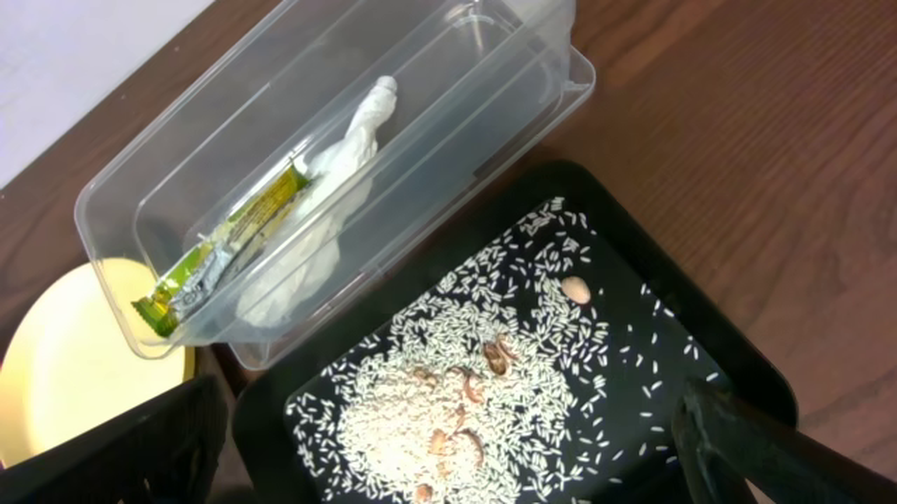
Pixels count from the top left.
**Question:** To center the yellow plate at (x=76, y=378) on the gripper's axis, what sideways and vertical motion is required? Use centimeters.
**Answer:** The gripper should go 30.3 cm to the left and 17.8 cm down.

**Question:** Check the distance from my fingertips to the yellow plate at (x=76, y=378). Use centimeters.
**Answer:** My estimate: 41.3 cm.

